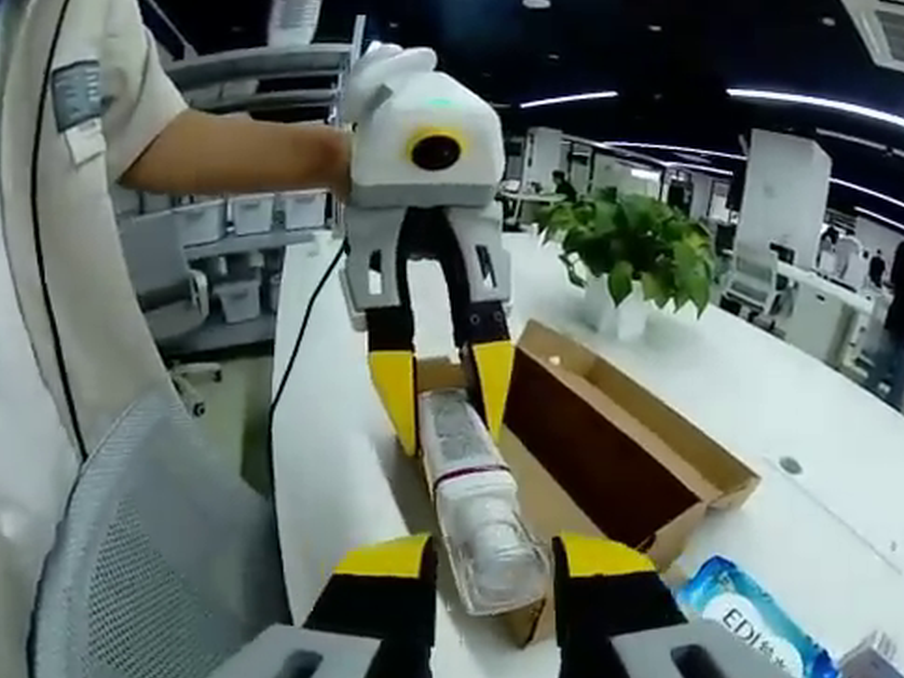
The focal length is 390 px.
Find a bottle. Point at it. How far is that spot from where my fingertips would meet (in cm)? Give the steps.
Where the fingertips would meet: pixel (526, 525), depth ≈ 12.8 cm
Bottle: pixel (502, 569), depth ≈ 9.6 cm
Forward = object depth - fingertip depth = 9.6 - 12.8 = -3.2 cm
Right of the fingertips ≈ -0.9 cm
Down from the fingertips ≈ 0.0 cm
Straight-line distance = sqrt(forward^2 + right^2 + down^2) = sqrt((-3.2)^2 + (-0.9)^2 + 0.0^2) = 3.3 cm
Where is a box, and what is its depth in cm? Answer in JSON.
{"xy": [606, 461], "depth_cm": 34.8}
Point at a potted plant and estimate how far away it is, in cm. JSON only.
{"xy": [634, 252], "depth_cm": 65.2}
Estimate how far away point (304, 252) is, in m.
1.31
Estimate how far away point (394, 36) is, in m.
3.27
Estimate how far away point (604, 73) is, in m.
3.87
